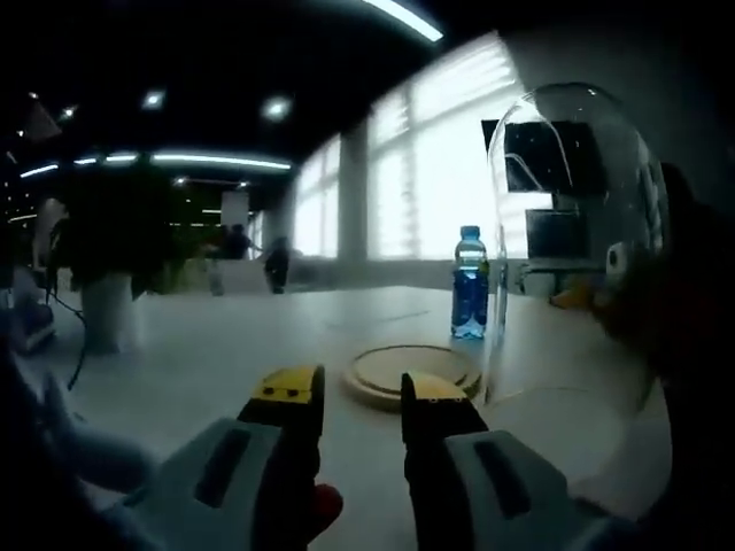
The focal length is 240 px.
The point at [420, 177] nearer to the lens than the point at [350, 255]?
Yes
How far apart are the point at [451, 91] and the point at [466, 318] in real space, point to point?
6.6 feet
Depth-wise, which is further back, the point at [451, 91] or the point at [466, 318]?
The point at [451, 91]
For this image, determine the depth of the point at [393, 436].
0.6 feet
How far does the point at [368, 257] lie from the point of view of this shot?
8.2 feet
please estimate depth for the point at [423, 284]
6.4 feet
